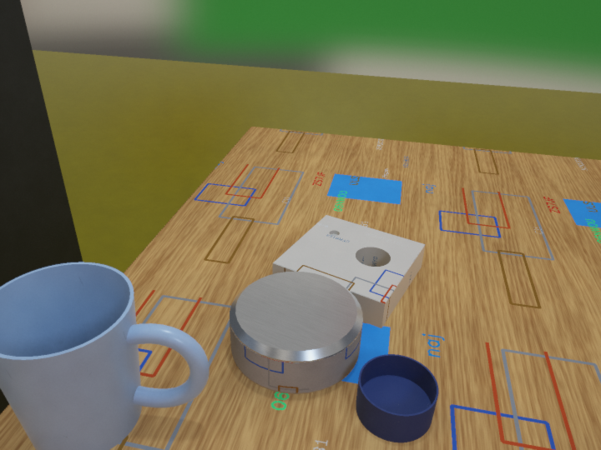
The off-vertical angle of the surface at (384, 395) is 90 degrees.
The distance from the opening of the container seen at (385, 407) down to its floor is 1.7 cm.
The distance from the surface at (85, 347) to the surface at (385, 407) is 16.7 cm.
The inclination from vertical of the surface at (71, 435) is 5 degrees.
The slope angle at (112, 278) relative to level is 86 degrees.
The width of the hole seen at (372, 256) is 2.7 cm.
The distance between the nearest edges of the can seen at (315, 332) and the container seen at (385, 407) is 1.1 cm.
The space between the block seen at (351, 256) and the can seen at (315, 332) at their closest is 0.5 cm.
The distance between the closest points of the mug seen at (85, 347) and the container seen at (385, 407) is 8.4 cm.
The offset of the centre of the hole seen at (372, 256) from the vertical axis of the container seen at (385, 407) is 12.6 cm.
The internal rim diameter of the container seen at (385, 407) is 4.3 cm.
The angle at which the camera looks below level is 31 degrees.
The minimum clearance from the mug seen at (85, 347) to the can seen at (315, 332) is 3.4 cm.
